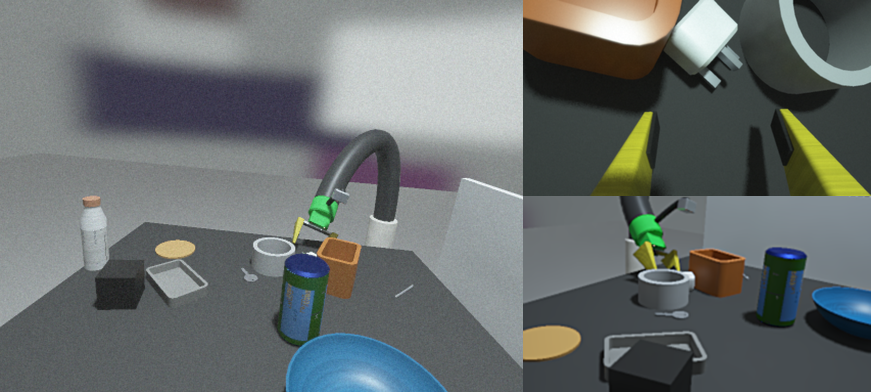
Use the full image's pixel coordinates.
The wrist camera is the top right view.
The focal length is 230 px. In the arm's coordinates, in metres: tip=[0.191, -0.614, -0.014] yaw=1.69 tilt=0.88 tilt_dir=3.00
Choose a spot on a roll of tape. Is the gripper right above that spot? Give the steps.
Roll of tape: at (792, 56)
Going straight down, the gripper lands at: (704, 118)
Gap right in the picture ≈ 0.039 m
Gap up in the picture ≈ 0.035 m
Picture right, in the arm's axes = (cos(yaw), sin(yaw)) = (cos(1.69), sin(1.69)) = (-0.119, 0.993)
Picture up, in the arm's axes = (-sin(yaw), cos(yaw)) = (-0.993, -0.119)
Move = gap right * picture right + gap up * picture up = 0.039 * (-0.119, 0.993) + 0.035 * (-0.993, -0.119) = (-0.039, 0.035) m
Goal = tip + move = (0.191, -0.614) + (-0.039, 0.035) = (0.152, -0.579) m
Distance to move = sqrt((-0.039)^2 + 0.035^2) = 0.052 m
Lined up (within 0.02 m)? 0.052 >= 0.02, so no
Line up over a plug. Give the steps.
Plug: at (703, 41)
Going straight down, the gripper lands at: (704, 118)
Gap right in the picture ≈ -0.011 m
Gap up in the picture ≈ 0.043 m
Picture right, in the arm's axes = (cos(yaw), sin(yaw)) = (cos(1.69), sin(1.69)) = (-0.119, 0.993)
Picture up, in the arm's axes = (-sin(yaw), cos(yaw)) = (-0.993, -0.119)
Move = gap right * picture right + gap up * picture up = -0.011 * (-0.119, 0.993) + 0.043 * (-0.993, -0.119) = (-0.041, -0.016) m
Goal = tip + move = (0.191, -0.614) + (-0.041, -0.016) = (0.150, -0.630) m
Distance to move = sqrt((-0.041)^2 + (-0.016)^2) = 0.044 m
Already lined up (within 0.02 m)? 0.044 >= 0.02, so no
